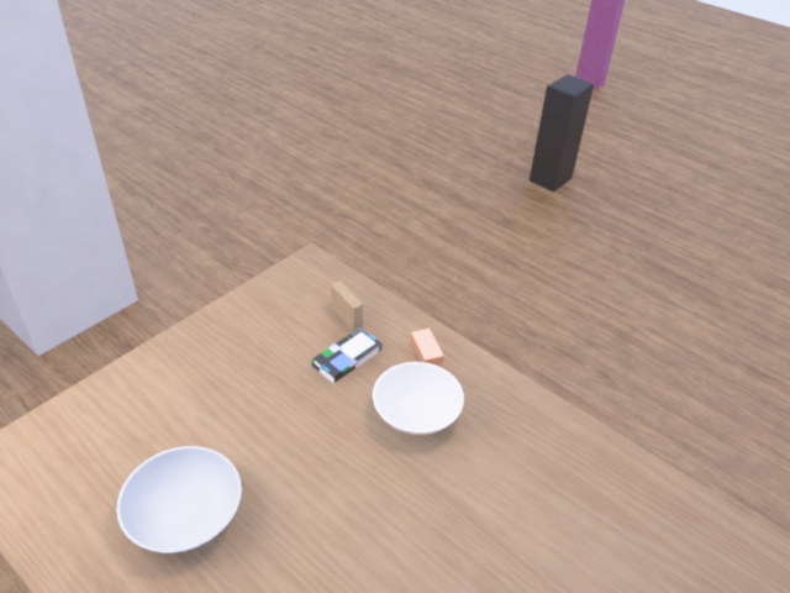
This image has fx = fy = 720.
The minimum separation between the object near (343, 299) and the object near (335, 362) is 0.3 inches.
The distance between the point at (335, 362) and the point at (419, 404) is 5.2 inches.
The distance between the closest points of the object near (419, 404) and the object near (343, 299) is 4.6 inches.
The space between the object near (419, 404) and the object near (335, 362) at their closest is 2.3 inches.
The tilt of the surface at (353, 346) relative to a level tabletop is 0°.
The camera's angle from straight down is 48°.
